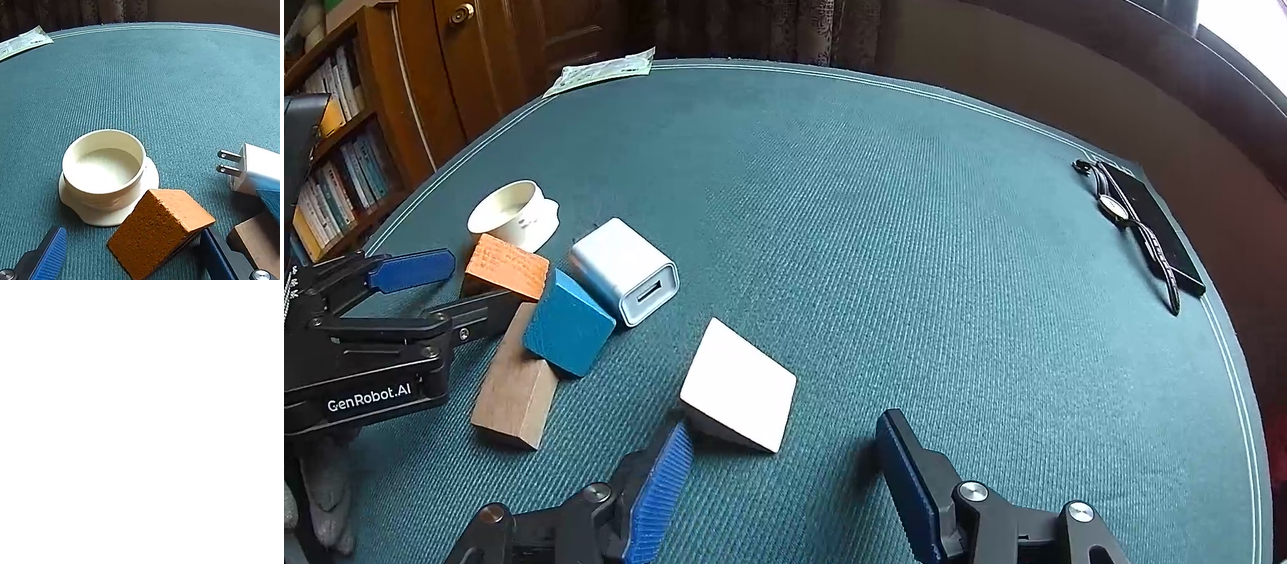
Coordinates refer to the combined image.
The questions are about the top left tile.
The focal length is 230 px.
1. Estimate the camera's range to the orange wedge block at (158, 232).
Approximately 9.9 cm.
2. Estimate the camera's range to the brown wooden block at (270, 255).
Approximately 9.6 cm.
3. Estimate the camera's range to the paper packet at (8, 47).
Approximately 33.6 cm.
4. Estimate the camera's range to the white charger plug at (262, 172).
Approximately 12.4 cm.
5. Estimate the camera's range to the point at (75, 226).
Approximately 12.5 cm.
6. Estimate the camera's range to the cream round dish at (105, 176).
Approximately 13.8 cm.
